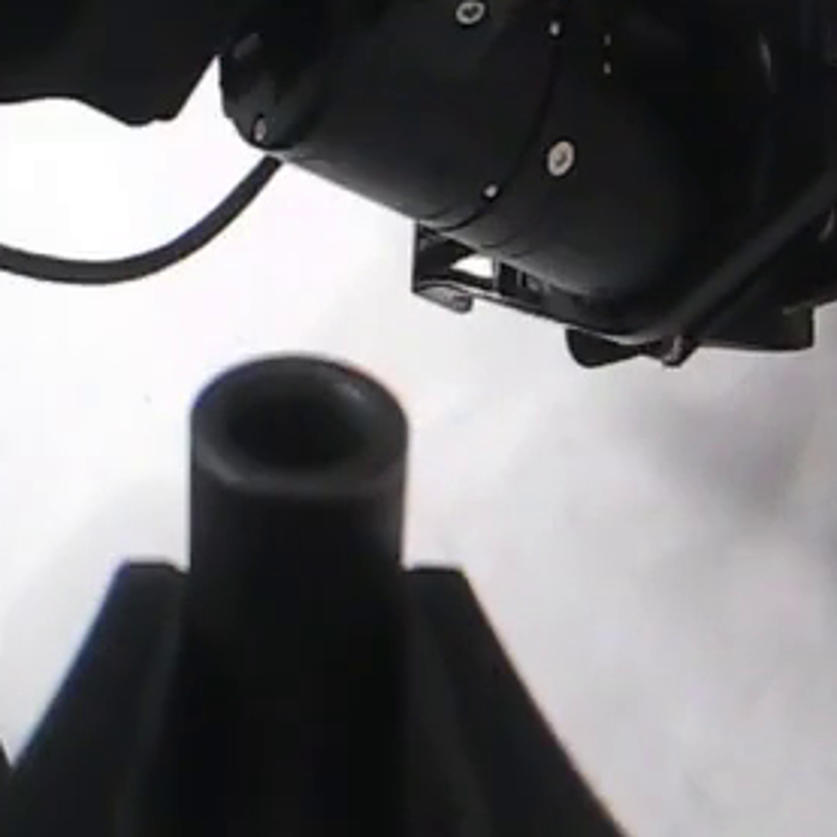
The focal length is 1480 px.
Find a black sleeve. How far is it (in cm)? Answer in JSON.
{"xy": [294, 593], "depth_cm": 10.0}
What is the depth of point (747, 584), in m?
0.351
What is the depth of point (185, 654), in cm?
10.5
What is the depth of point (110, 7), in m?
0.219
